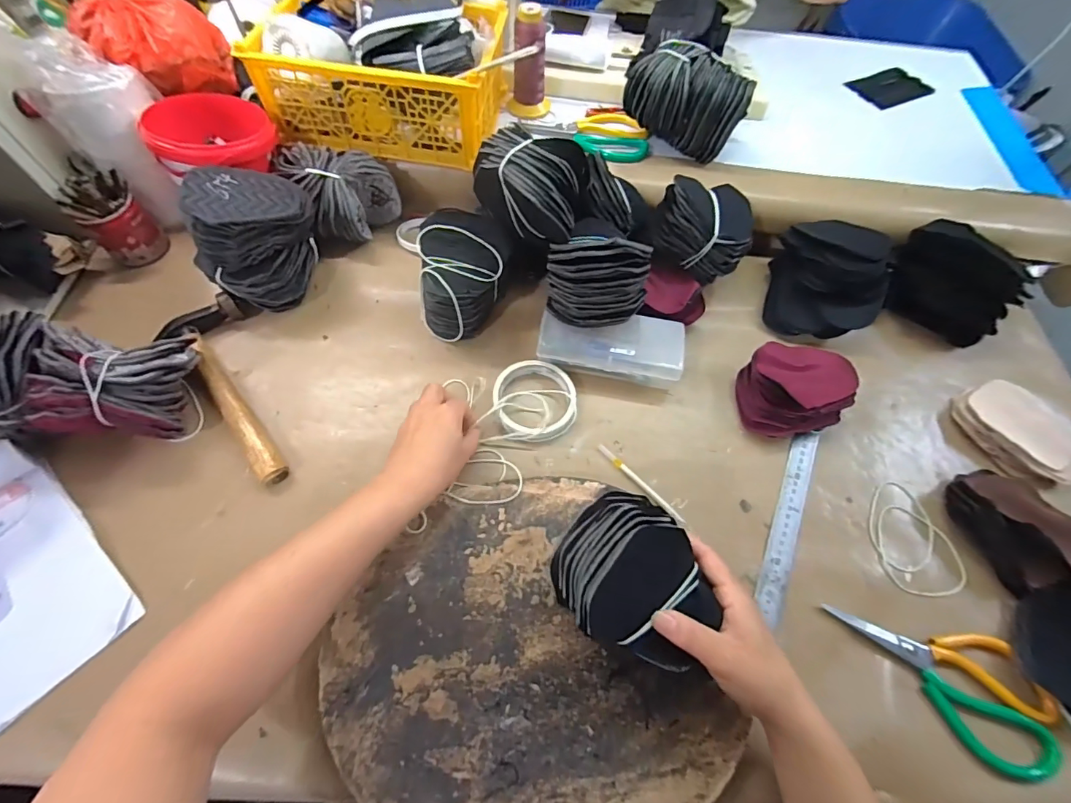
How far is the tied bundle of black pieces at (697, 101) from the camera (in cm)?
59.7
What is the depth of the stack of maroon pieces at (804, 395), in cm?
51.8
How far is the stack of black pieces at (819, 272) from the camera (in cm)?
57.3
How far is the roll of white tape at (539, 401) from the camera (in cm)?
51.1
